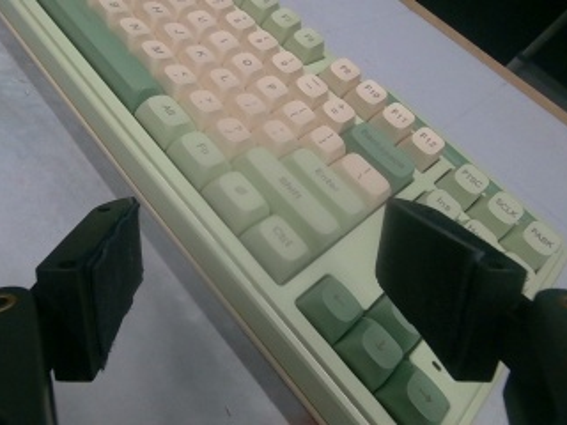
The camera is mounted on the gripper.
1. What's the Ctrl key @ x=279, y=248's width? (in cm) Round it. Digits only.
2
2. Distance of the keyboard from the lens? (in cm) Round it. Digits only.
17
